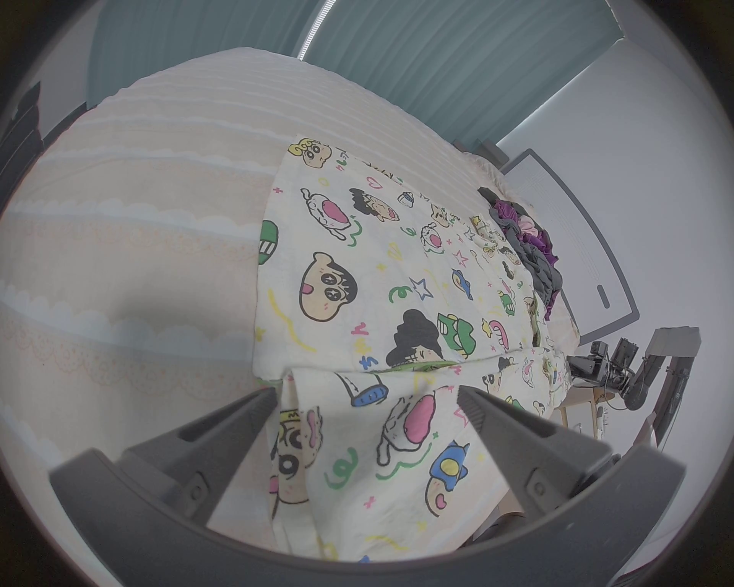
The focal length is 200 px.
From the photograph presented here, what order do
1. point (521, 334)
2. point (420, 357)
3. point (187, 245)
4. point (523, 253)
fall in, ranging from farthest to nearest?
1. point (523, 253)
2. point (521, 334)
3. point (420, 357)
4. point (187, 245)

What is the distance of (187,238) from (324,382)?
117 millimetres

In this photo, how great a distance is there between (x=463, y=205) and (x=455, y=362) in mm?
395

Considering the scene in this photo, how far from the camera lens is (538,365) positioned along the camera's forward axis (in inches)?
9.99

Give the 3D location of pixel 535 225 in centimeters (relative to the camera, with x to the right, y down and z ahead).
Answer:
(62.5, -25.0, 57.0)

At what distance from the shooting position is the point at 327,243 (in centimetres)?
14.4

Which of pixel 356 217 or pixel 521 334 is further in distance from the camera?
pixel 521 334

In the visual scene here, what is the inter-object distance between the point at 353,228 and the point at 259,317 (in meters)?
0.107

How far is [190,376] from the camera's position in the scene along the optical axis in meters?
0.070

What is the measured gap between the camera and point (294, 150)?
0.568ft

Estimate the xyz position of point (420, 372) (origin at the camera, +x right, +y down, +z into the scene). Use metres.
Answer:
(0.037, 0.053, 0.123)

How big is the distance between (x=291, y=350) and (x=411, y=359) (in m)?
0.078

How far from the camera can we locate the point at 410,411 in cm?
10.6

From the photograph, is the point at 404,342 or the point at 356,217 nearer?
the point at 404,342

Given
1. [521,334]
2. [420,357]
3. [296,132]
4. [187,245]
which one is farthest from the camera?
[521,334]

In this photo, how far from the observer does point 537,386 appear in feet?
0.740

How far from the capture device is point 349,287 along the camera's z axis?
0.135 meters

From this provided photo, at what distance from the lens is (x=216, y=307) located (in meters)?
0.091

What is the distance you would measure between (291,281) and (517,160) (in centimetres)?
205.2

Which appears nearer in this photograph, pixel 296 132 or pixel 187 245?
pixel 187 245

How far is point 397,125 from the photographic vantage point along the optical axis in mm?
500

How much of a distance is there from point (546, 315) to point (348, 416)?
0.615 metres

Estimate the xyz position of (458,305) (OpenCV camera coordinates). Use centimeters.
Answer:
(9.6, 1.3, 19.4)
